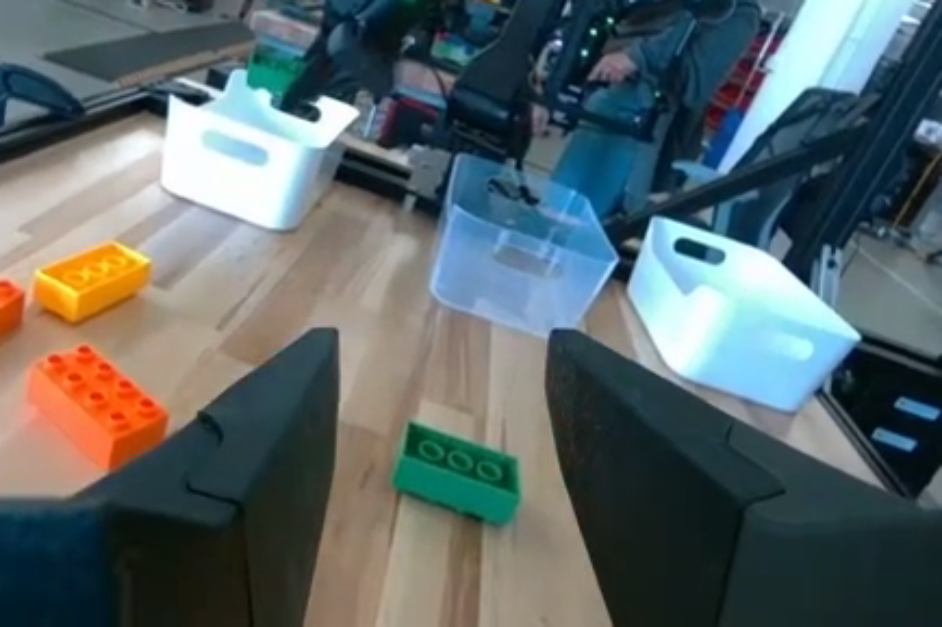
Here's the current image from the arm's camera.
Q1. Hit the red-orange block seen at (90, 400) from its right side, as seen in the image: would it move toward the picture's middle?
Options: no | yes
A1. no

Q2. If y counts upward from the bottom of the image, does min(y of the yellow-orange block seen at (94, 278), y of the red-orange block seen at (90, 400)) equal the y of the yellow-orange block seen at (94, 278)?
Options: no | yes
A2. no

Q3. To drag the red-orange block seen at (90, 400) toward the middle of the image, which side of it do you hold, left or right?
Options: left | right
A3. right

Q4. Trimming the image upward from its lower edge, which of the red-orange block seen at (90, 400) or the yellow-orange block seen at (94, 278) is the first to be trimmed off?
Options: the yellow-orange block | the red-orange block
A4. the red-orange block

